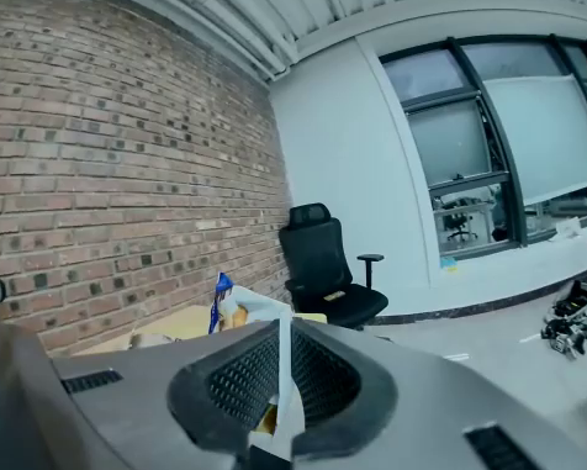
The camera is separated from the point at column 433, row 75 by 1.26 m.
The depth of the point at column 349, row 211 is 1.53 m.
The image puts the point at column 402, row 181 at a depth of 1.32 m.
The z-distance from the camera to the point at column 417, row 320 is 1.34 m.
